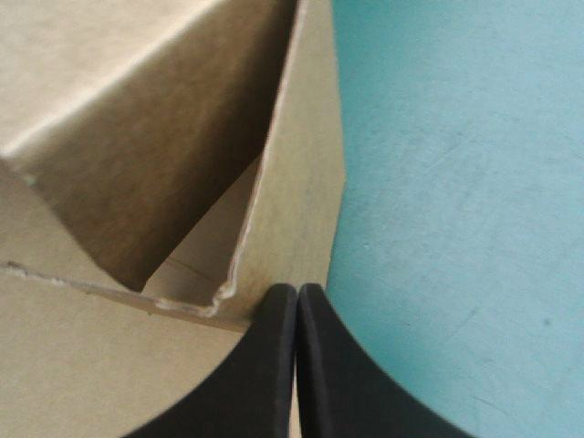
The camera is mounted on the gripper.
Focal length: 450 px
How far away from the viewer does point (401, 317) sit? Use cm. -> 25.8
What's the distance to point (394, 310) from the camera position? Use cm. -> 25.9
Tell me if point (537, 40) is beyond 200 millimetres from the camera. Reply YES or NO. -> YES
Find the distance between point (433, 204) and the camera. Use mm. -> 270
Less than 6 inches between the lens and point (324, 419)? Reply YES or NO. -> YES
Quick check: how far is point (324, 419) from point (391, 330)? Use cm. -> 20.5
